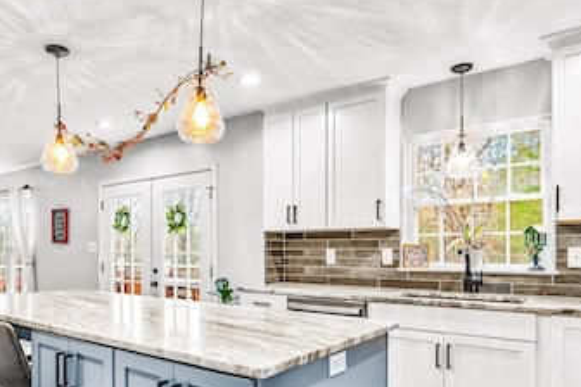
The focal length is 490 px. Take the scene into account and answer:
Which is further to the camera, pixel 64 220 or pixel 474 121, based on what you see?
pixel 64 220

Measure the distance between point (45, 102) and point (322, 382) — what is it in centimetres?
346

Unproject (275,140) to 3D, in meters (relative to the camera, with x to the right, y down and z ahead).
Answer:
(-0.14, -0.42, 4.12)

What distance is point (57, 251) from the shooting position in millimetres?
6043

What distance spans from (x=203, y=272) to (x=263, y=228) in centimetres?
89

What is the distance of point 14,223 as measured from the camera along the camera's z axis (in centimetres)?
657

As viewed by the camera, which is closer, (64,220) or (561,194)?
(561,194)

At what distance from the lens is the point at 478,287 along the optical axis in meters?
3.27

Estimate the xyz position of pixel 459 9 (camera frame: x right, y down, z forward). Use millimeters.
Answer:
(822, -898, 2639)

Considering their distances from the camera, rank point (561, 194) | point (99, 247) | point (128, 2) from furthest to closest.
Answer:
1. point (99, 247)
2. point (561, 194)
3. point (128, 2)

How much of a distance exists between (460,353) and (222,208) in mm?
2480

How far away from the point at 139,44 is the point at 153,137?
2.38 m

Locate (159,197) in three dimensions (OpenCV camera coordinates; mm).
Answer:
(-1399, 57, 5082)

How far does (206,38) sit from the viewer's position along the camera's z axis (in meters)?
2.85

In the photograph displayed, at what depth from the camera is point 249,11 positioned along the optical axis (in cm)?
255

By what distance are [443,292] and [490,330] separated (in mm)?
604

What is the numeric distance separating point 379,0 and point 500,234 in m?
1.84

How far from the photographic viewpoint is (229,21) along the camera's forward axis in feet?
8.68

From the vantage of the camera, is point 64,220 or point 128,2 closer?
point 128,2

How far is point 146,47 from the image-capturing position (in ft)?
9.63

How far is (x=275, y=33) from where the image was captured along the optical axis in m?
2.83

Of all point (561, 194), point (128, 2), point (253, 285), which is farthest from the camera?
point (253, 285)

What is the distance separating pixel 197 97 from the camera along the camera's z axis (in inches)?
85.3
